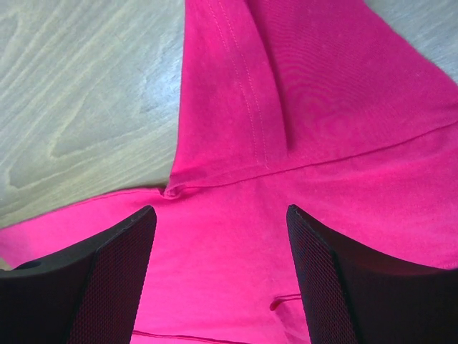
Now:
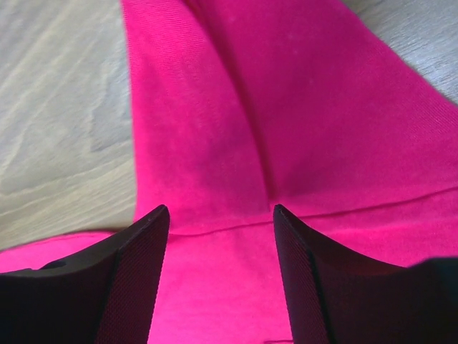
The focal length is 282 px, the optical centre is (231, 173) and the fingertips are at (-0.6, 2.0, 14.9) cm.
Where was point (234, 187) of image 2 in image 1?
[259, 138]
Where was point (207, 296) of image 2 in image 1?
[226, 250]
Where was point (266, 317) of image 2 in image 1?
[278, 269]
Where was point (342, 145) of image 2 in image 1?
[347, 99]
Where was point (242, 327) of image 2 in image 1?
[256, 282]
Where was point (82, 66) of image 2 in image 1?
[144, 38]
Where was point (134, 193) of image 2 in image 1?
[173, 150]
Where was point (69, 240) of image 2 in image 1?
[107, 199]
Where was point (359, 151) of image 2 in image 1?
[360, 103]
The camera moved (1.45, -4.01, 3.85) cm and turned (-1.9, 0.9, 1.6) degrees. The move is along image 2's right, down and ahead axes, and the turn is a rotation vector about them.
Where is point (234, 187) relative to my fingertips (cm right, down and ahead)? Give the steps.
Same point in image 1: (259, 138)
Lens distortion: small
Without the rotation = (259, 138) rotated by (1.9, -0.9, -1.6) degrees = (254, 128)
Parallax in y = 128 − 187 = -59 px
Pixels from centre = 128 − 173 = -45 px
Depth = (focal length × move down − pixels from centre × move ahead) ÷ parallax = (282 × (-4.01) − (-45) × 3.85) ÷ (-59) = (-1130.82 − (-173.25)) ÷ (-59) = -957.57 ÷ (-59) = 16.2 cm
Right of the camera = (x − centre x) × depth ÷ focal length = (234 − 231) × 16.2 ÷ 282 = 0.2 cm
Down from the camera = (y − centre y) × depth ÷ focal length = (187 − 173) × 16.2 ÷ 282 = 0.8 cm
From the fingertips = (right, down, depth) − fingertips = (0.2, 0.8, 16.2) − (-0.6, 2.0, 14.9) = (0.8, -1.2, 1.3) cm
Would closing now pinch that exact spot? no
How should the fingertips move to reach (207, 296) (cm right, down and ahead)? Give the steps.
Same point in image 1: (226, 250)
Lens distortion: small
Without the rotation = (226, 250) rotated by (1.9, -0.9, -1.6) degrees = (224, 240)
Parallax in y = 240 − 296 = -56 px
Pixels from centre = 240 − 173 = 67 px
Depth = (focal length × move down − pixels from centre × move ahead) ÷ parallax = (282 × (-4.01) − 67 × 3.85) ÷ (-56) = (-1130.82 − 257.95) ÷ (-56) = -1388.77 ÷ (-56) = 24.8 cm
Right of the camera = (x − centre x) × depth ÷ focal length = (207 − 231) × 24.8 ÷ 282 = -2.1 cm
Down from the camera = (y − centre y) × depth ÷ focal length = (296 − 173) × 24.8 ÷ 282 = 10.8 cm
From the fingertips = (right, down, depth) − fingertips = (-2.1, 10.8, 24.8) − (-0.6, 2.0, 14.9) = (-1.5, 8.8, 9.9) cm
Would closing now pinch that exact spot? no
